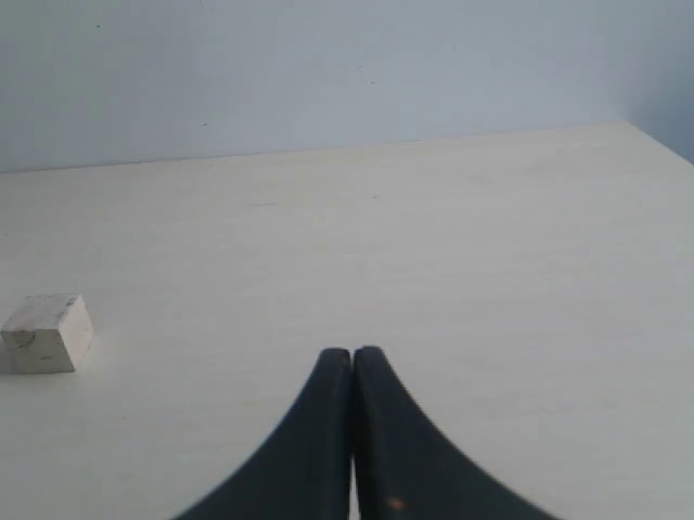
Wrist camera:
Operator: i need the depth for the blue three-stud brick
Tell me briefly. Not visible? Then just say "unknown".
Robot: unknown
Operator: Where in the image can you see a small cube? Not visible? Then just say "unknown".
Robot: (47,333)
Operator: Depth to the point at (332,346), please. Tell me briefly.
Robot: The distance between the lens and the point at (332,346) is 387 mm.
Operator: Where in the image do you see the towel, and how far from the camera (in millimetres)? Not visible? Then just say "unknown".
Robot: unknown
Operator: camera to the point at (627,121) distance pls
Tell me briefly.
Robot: The camera is separated from the point at (627,121) by 693 mm.
